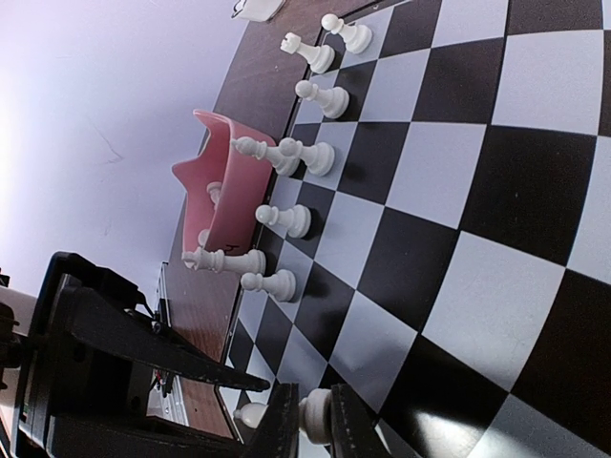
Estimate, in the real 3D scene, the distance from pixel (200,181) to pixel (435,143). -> roughly 0.26 m
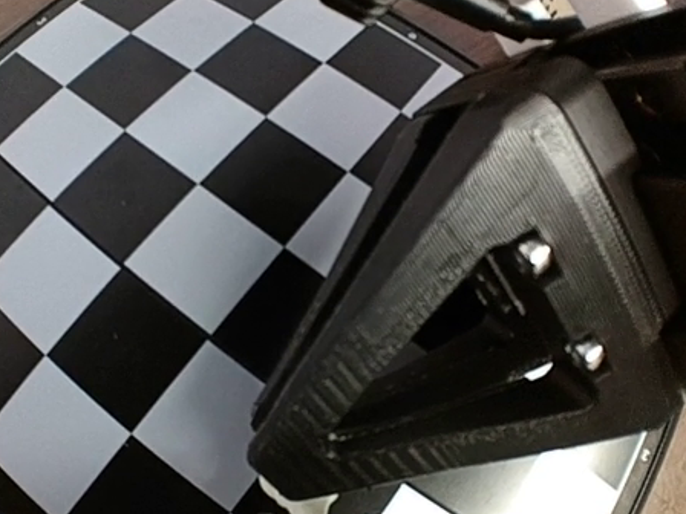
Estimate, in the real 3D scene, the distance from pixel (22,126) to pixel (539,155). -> roughly 0.15 m
